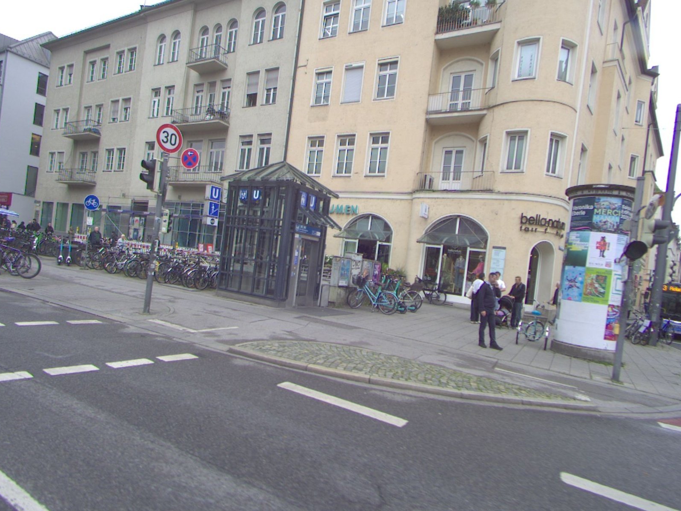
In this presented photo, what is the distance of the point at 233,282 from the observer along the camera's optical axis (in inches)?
500

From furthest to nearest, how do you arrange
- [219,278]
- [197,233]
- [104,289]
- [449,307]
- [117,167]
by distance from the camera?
[117,167], [197,233], [449,307], [219,278], [104,289]

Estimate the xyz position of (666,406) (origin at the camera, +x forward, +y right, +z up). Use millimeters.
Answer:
(6807, 5141, -2302)

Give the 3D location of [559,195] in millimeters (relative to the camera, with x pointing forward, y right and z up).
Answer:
(18254, 9235, 2428)

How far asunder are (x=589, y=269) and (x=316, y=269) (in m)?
7.37

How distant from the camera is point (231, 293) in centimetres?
1256

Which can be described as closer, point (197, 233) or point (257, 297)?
point (257, 297)

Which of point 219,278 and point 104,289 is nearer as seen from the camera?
point 104,289

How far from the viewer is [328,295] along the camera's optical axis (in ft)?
45.3

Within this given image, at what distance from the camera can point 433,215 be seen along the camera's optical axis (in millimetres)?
19871

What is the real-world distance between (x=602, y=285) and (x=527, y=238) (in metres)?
7.85

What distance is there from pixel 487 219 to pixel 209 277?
12.0 metres

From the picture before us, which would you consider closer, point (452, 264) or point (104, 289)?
point (104, 289)

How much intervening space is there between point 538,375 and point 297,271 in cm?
688

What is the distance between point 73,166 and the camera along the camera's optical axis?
121 feet

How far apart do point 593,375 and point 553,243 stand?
1102cm

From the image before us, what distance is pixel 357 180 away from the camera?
889 inches

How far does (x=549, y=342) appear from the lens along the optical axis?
11975 millimetres

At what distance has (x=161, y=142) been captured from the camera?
28.1ft

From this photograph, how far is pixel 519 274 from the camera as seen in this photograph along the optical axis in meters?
17.9

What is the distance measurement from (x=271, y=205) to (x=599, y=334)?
357 inches

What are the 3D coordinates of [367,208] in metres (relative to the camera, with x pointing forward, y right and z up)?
(22.18, 1.38, 2.34)

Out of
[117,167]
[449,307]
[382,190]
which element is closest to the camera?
[449,307]
